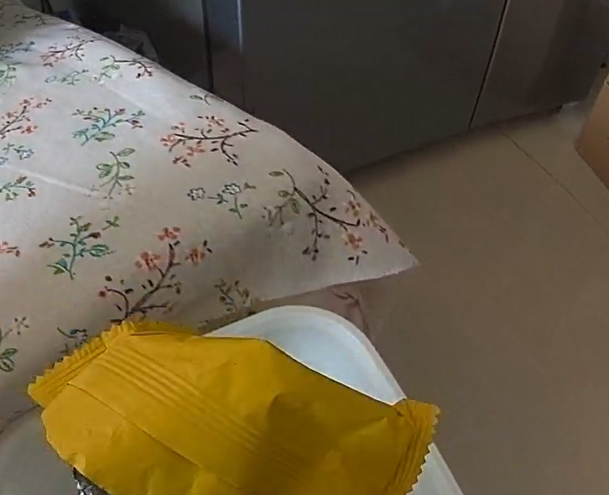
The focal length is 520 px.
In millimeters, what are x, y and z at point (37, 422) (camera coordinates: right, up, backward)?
(-136, -84, -226)

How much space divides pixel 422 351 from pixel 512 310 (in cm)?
15.4

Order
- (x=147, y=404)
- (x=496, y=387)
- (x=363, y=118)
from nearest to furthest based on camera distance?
(x=147, y=404)
(x=496, y=387)
(x=363, y=118)

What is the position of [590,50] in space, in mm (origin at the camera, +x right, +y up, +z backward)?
(567, 431, -868)

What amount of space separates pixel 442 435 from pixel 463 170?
1.467 ft

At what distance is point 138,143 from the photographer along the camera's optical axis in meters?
0.30

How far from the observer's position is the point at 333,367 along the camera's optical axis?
0.945ft

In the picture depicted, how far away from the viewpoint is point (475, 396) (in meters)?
0.55

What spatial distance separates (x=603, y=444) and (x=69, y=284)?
1.995 feet

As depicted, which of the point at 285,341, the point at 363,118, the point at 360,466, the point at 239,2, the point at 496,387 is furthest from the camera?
the point at 363,118

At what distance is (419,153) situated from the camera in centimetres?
81.6

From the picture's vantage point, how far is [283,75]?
0.51 m

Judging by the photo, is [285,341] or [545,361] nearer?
[285,341]

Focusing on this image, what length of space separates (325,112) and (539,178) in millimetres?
448

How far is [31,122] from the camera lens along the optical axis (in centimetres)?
32.2

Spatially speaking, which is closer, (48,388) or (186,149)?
(48,388)

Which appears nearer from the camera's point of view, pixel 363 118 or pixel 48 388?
pixel 48 388

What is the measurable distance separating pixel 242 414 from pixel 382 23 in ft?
1.77

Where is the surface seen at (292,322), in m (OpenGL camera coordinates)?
(-0.007, -0.041, -0.284)

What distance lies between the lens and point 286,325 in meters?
0.28

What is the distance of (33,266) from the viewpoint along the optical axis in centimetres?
23.4

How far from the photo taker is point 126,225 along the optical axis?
0.25m

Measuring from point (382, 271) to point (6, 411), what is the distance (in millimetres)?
224
